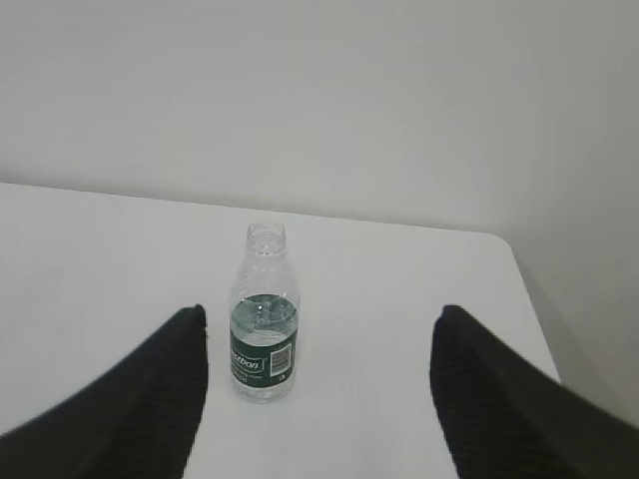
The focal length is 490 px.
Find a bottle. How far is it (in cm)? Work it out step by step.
Pixel: (265, 293)
Edge pixels: (231, 311), (298, 311)
Size in the image = 298 - 231 = 67 px
True size ~ 5.4 cm
Distance = focal length * true size / size in the image = 490 * 5.4 / 67 = 39.5 cm
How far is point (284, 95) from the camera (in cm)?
61.1
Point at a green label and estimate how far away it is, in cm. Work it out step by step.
Pixel: (261, 366)
Edge pixels: (231, 359), (294, 359)
Size in the image = 294 - 231 = 63 px
True size ~ 5.4 cm
Distance = focal length * true size / size in the image = 490 * 5.4 / 63 = 42.0 cm
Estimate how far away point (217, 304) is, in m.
0.542
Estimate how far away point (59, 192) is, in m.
0.703
